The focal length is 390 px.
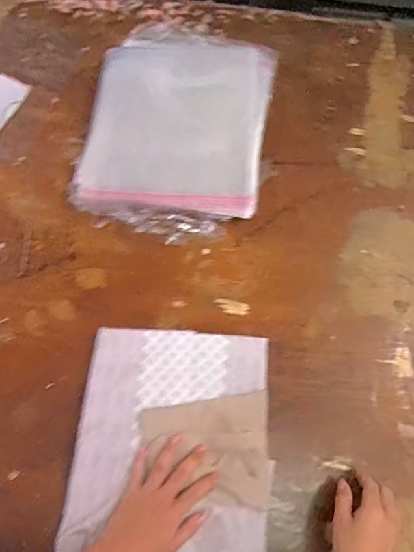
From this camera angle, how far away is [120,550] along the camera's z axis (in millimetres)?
455

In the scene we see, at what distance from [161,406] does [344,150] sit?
57.7 cm

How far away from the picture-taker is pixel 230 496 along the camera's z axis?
52.5 centimetres

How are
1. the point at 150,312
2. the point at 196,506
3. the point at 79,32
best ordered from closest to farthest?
the point at 196,506
the point at 150,312
the point at 79,32

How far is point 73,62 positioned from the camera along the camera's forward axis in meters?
0.835

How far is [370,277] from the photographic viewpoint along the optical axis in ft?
2.196

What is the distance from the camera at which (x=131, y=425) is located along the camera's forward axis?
1.834 ft

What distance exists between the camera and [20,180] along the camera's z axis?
0.750m

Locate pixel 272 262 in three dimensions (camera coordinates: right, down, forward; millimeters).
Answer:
(114, -24, 685)

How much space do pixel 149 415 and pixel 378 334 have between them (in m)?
0.378

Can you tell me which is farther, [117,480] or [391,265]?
[391,265]

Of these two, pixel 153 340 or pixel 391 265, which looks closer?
pixel 153 340

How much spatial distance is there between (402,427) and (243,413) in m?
0.239

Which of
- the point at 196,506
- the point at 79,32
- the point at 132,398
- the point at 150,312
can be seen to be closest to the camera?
the point at 196,506

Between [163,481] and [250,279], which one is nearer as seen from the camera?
[163,481]

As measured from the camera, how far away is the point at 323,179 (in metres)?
0.730

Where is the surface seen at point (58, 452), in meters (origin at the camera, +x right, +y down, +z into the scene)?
(-0.217, 0.258, 0.576)

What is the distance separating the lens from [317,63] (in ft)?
2.775

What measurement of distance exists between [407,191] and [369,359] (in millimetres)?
334

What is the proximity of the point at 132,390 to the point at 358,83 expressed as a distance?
751mm

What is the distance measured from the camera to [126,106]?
28.68 inches

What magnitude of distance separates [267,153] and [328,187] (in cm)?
12.9

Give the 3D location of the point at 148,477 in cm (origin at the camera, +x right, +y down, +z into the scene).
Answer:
(-7.7, 26.3, 51.4)
